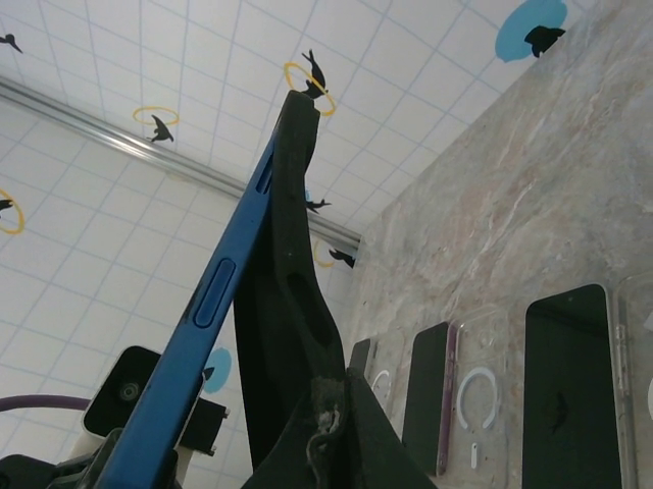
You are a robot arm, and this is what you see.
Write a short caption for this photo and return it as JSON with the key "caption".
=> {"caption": "A gripper holding a phone beside a row of phones and clear cases"}
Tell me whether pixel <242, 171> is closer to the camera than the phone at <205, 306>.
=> no
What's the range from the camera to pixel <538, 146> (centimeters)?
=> 41.3 centimetres
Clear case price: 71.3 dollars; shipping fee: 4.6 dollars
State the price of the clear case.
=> The clear case costs 71.3 dollars.
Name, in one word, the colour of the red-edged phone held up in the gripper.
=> Blue
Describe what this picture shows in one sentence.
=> A dark gripper holds a phone up on its edge beside a marbled surface where more phones and clear cases are laid out, with a white grid-lined backdrop decorated with dark animal shapes and yellow rings.
